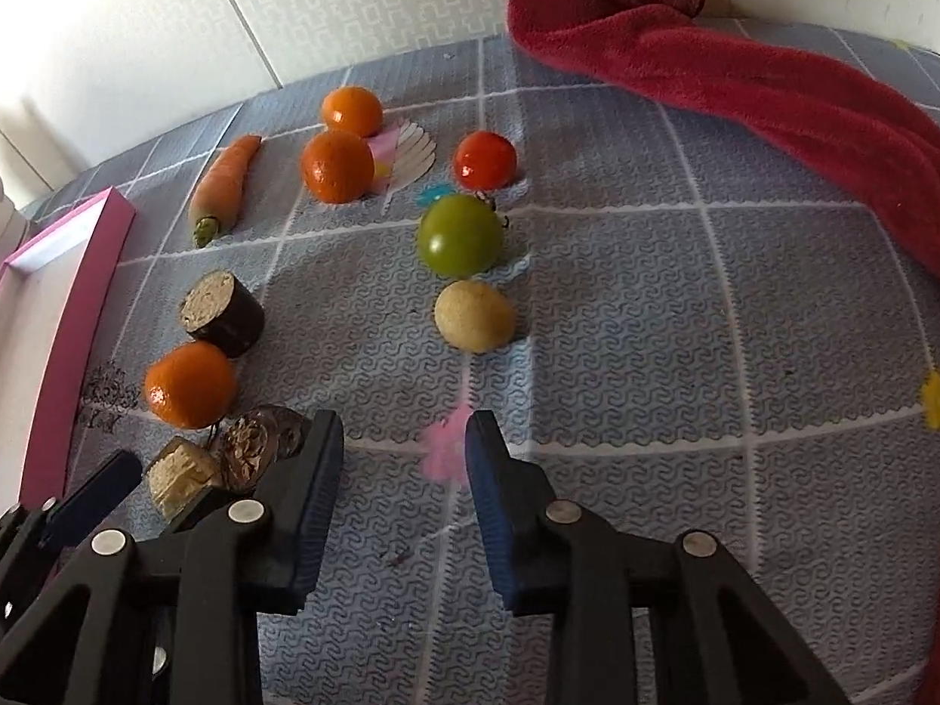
Operator: Suppose you list the objects from nearest to farthest relative to the camera. Is the carrot listed earlier than the pale round fruit at (473,315)?
A. yes
B. no
Robot: B
Operator: If a portrait-mode effect kept the foreground crisp and blurred the background, which of the pale round fruit at (473,315) or the carrot would end up blurrier?
A. the carrot
B. the pale round fruit
Robot: A
Operator: Sorting the pale round fruit at (473,315) and the carrot by pixel x in ascending order, which comes first, the carrot or the pale round fruit at (473,315)?
A. the pale round fruit
B. the carrot
Robot: B
Operator: Laying a cloth over one half of the frame, right or left, which half leaves the carrot covered?
A. left
B. right
Robot: A
